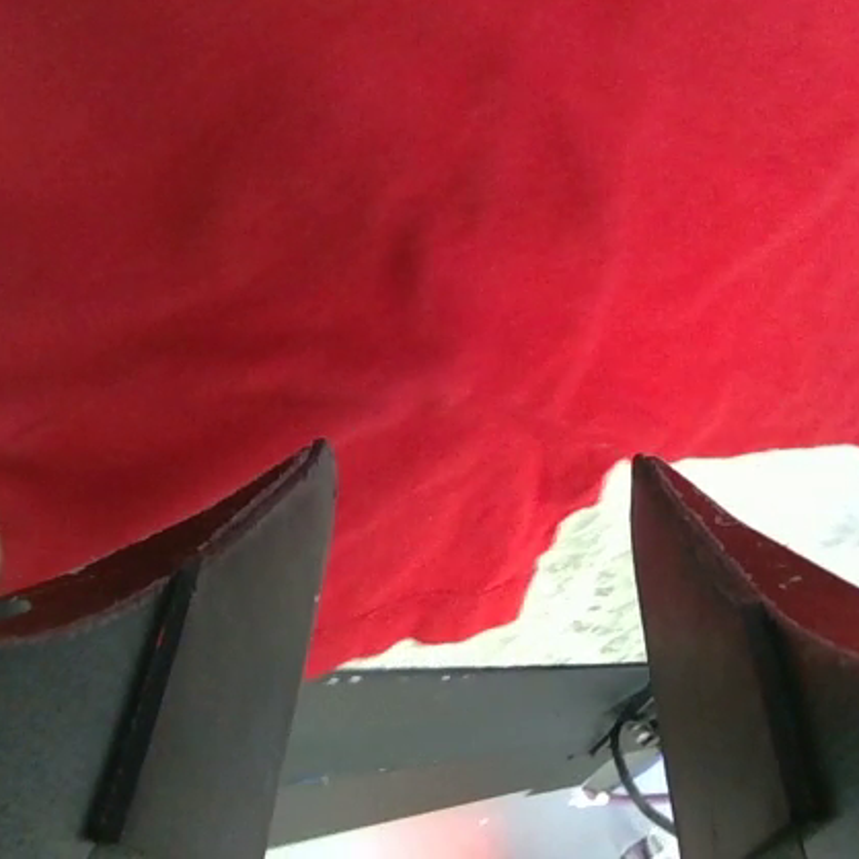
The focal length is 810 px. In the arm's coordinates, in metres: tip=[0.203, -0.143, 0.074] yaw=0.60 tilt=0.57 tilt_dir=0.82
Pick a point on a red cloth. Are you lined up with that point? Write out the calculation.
Red cloth: pixel (504, 181)
Where the gripper would land: (345, 284)
Error right in the picture ≈ 0.042 m
Error up in the picture ≈ 0.016 m
Picture right, in the arm's axes = (cos(yaw), sin(yaw)) = (cos(0.60), sin(0.60)) = (0.825, 0.565)
Picture up, in the arm's axes = (-sin(yaw), cos(yaw)) = (-0.565, 0.825)
Move = error right · picture right + error up · picture up = 0.042 · (0.825, 0.565) + 0.016 · (-0.565, 0.825) = (0.026, 0.037) m
Target = tip + move = (0.203, -0.143) + (0.026, 0.037) = (0.229, -0.106) m
Length of the move = √(0.026² + 0.037²) = 0.045 m
Lined up (within 0.02 m)? 0.045 ≥ 0.02, so no
